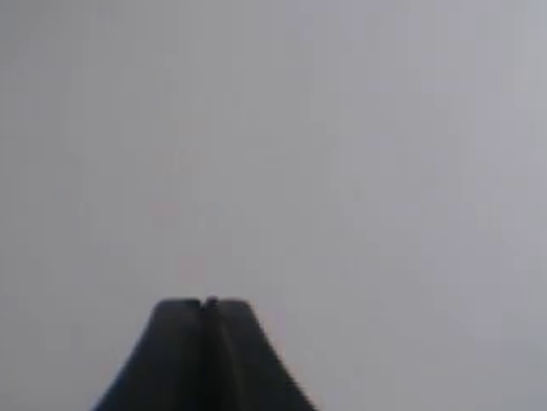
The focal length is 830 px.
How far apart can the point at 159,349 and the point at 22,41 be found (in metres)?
0.485

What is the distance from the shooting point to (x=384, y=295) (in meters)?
0.797

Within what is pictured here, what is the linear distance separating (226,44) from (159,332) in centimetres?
52.5

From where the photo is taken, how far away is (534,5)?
690 millimetres

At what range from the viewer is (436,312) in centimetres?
83.8

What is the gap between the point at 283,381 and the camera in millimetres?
95

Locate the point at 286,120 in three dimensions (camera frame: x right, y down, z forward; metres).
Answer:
(0.011, -0.068, 0.664)

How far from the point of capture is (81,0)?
54.6 centimetres

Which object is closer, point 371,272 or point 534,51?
point 534,51

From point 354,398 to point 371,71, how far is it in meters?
0.336

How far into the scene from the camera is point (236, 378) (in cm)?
9.4

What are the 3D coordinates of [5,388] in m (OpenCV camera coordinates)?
(-0.209, 0.142, 0.647)

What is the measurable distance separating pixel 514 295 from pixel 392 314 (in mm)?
142

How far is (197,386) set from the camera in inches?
3.69

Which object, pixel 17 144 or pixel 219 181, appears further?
pixel 219 181

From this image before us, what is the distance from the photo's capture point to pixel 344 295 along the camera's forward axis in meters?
0.774

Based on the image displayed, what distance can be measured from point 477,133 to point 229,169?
23.6cm

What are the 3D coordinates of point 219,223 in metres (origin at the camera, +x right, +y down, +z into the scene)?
(-0.044, 0.014, 0.679)

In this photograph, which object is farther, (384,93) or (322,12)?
(384,93)

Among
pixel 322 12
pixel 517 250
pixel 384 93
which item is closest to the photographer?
pixel 322 12

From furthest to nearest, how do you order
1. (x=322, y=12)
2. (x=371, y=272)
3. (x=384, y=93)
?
(x=371, y=272)
(x=384, y=93)
(x=322, y=12)

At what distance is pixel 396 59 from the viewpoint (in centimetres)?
67.7

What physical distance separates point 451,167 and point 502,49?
0.114m
